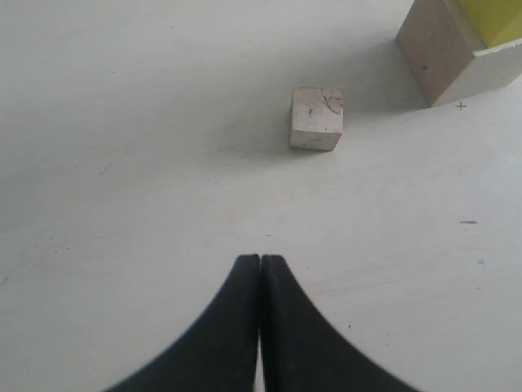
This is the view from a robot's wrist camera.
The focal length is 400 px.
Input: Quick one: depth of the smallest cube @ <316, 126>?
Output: 31.6 cm.
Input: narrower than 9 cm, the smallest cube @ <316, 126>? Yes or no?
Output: Yes.
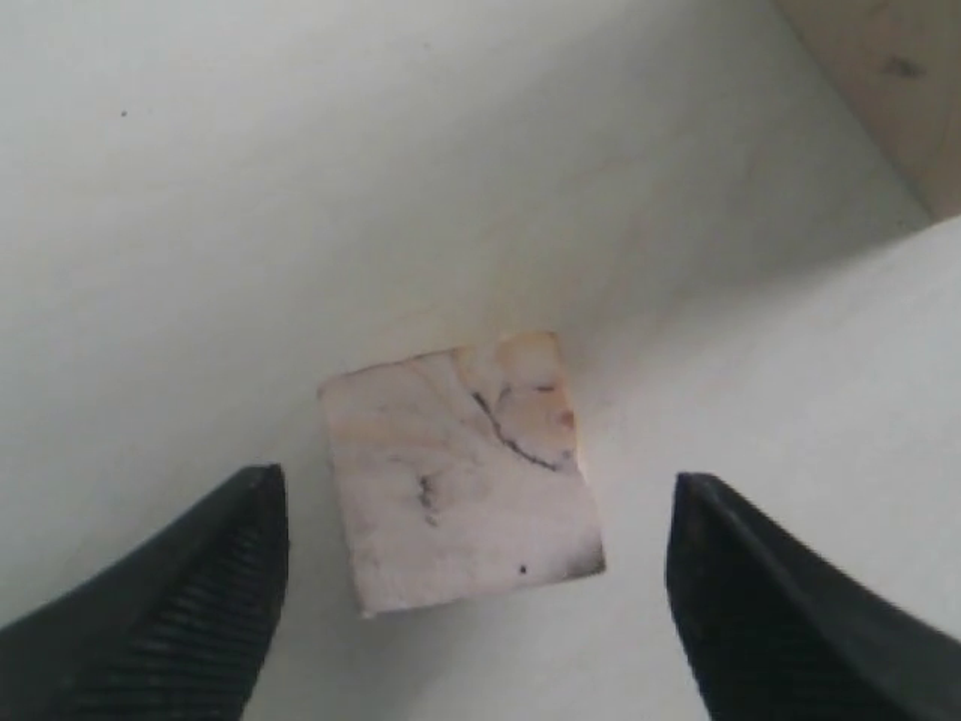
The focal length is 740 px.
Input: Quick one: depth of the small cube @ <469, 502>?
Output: 11.6 cm.
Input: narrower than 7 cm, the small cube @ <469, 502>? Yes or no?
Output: Yes.
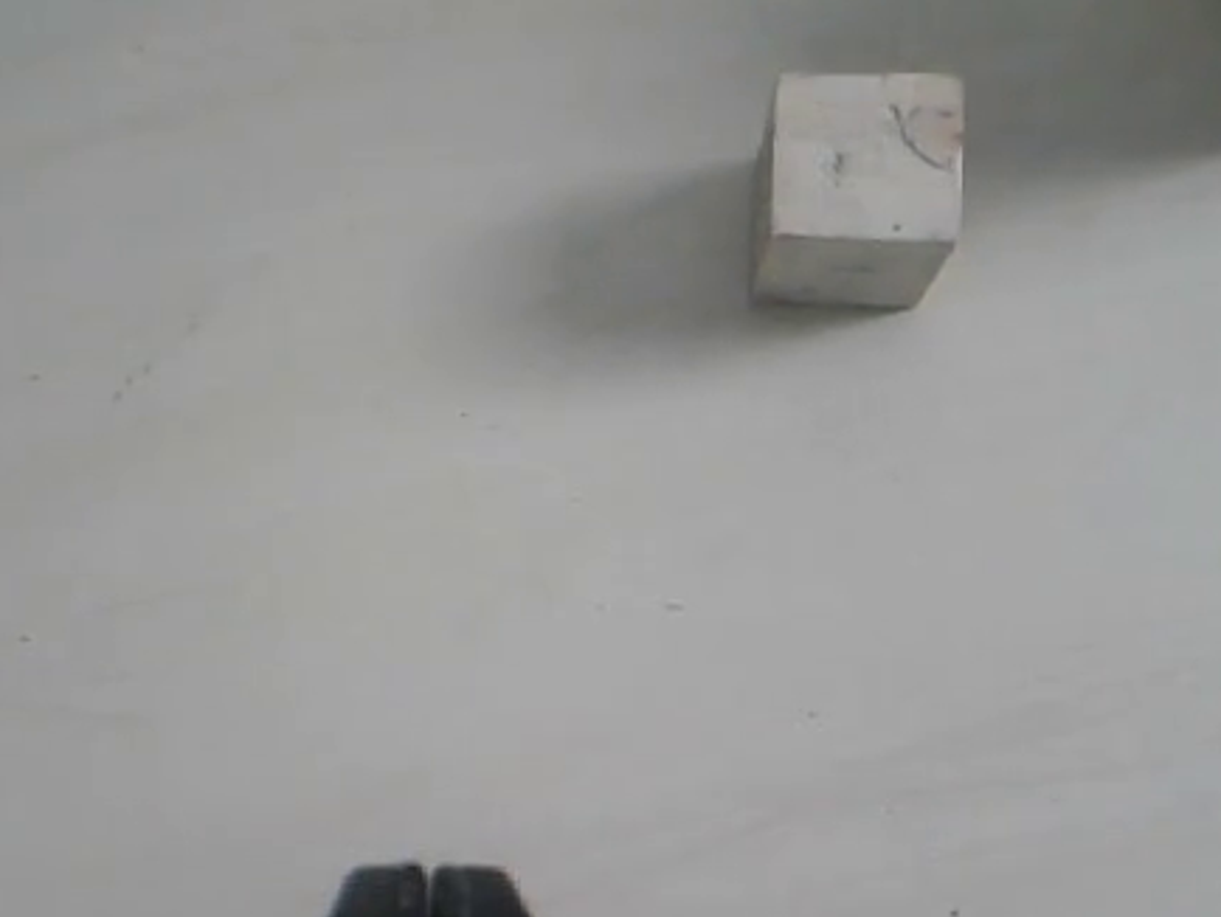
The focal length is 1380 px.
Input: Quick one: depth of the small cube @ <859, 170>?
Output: 30.6 cm.
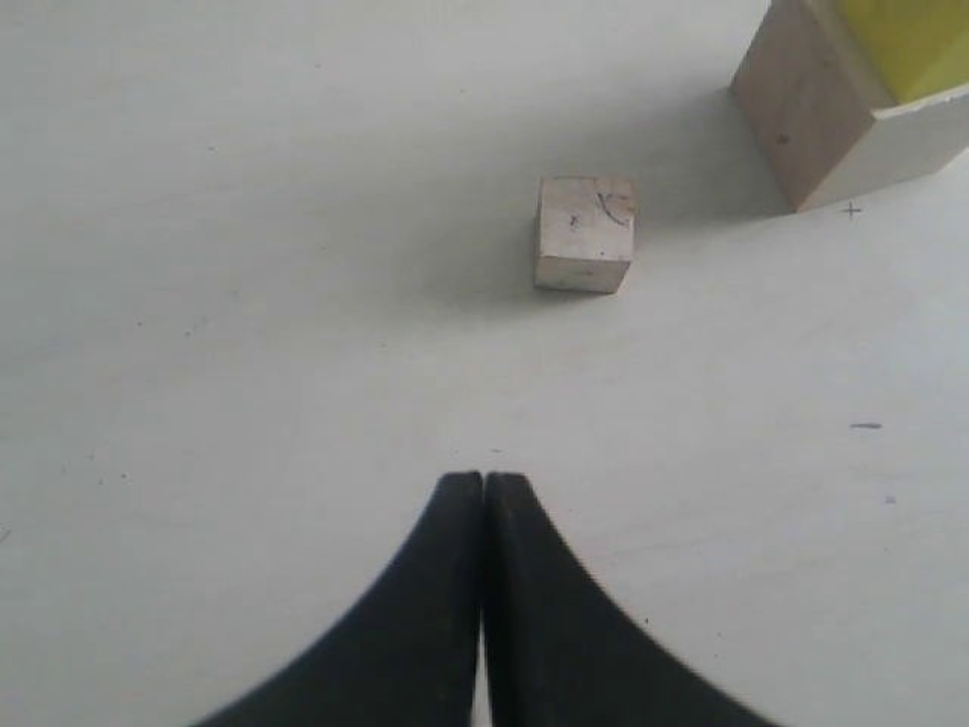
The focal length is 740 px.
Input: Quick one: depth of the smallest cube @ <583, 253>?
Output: 31.7 cm.
